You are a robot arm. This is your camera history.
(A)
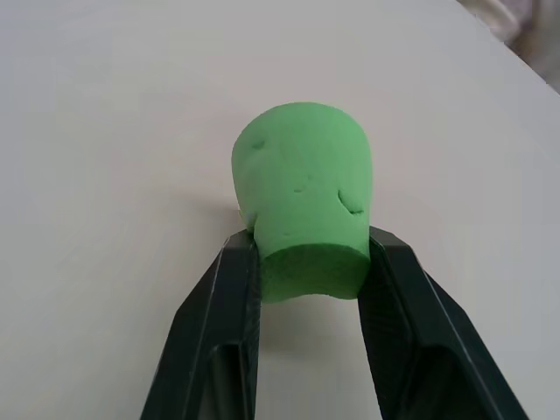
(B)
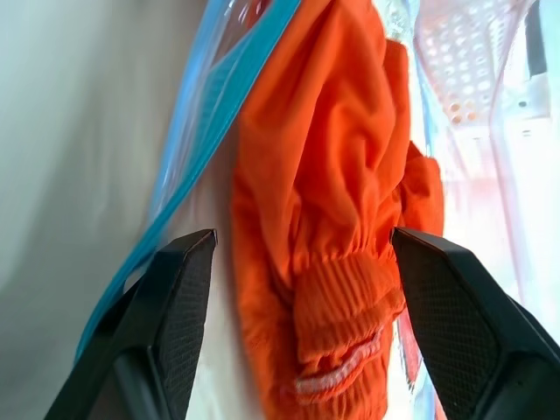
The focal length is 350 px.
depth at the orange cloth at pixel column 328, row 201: 11.4 centimeters.
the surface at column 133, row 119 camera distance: 10.2 centimeters.
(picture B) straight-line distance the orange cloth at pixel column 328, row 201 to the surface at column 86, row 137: 7.4 centimeters.
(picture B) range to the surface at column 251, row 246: 11.8 centimeters.
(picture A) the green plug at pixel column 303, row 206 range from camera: 7.7 centimeters.
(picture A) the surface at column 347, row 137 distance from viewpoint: 9.0 centimeters.
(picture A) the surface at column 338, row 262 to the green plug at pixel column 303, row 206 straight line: 1.4 centimeters.
